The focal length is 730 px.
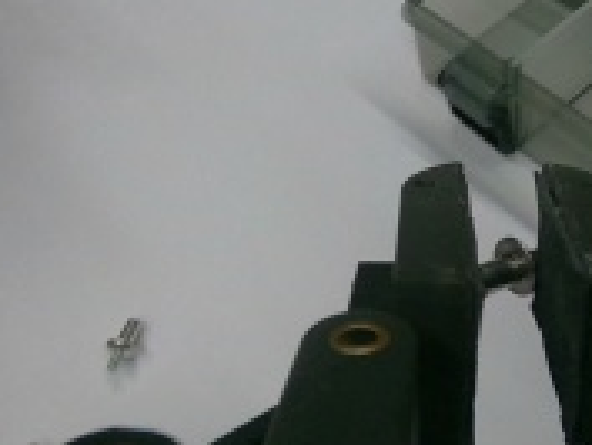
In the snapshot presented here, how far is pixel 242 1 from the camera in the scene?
1.020 feet

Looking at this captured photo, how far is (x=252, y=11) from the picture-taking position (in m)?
0.31

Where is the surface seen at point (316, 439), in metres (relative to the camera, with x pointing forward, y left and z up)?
(0.058, -0.002, -0.017)

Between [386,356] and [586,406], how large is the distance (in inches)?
0.96

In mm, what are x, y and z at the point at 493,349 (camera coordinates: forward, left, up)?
(204, -57, -37)

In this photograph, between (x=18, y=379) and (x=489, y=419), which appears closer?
(x=489, y=419)

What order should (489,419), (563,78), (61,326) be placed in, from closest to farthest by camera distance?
(489,419) < (563,78) < (61,326)

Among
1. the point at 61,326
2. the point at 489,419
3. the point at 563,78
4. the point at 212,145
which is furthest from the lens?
the point at 212,145

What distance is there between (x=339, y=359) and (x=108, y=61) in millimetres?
266

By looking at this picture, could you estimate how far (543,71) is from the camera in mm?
215

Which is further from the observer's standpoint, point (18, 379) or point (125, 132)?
point (125, 132)

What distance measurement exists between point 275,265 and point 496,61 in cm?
9.4

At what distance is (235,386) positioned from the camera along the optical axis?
8.67 inches

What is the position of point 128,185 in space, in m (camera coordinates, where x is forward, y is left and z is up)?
(0.271, 0.057, 0.013)

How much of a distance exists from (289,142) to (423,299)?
19.3 centimetres

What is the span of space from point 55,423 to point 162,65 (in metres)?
0.14

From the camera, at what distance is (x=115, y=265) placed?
0.25m

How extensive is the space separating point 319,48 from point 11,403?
6.26 inches

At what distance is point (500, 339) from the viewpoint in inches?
8.08

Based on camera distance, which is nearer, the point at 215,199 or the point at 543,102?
the point at 543,102

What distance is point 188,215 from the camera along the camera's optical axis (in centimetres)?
25.7

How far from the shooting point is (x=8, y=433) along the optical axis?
9.13 inches

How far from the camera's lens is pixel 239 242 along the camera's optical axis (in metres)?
0.25
